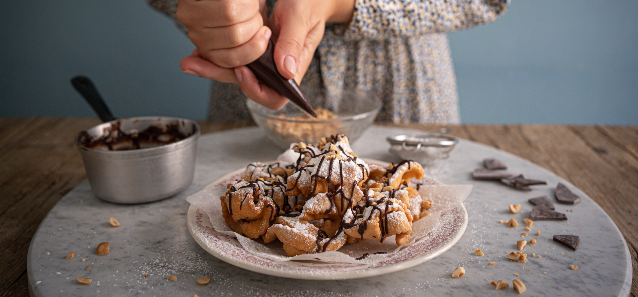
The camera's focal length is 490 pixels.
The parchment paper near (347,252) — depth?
About 42.5 centimetres.
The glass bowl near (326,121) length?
About 17.3 centimetres.
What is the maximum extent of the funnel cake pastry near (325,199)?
About 18.4 centimetres.
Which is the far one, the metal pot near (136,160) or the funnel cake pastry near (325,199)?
The metal pot.
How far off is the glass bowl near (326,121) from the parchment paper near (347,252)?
About 24.8 centimetres.
